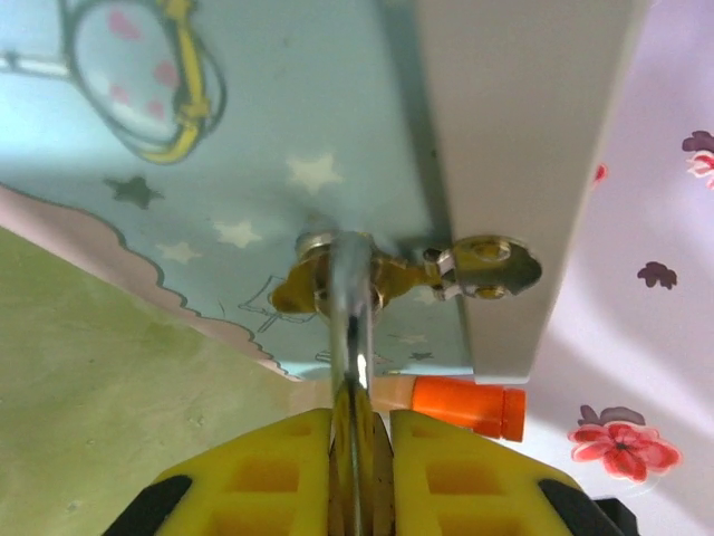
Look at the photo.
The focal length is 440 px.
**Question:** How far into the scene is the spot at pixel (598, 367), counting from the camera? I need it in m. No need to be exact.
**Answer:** 0.56m

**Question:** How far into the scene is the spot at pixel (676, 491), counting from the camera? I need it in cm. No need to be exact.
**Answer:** 53cm

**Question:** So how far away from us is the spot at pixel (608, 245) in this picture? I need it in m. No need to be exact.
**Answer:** 0.56m

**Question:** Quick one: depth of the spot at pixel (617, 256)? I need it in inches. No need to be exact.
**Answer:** 22in

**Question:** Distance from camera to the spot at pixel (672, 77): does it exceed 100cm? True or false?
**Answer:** False

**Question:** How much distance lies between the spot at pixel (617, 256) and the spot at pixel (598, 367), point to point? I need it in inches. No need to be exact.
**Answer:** 6in

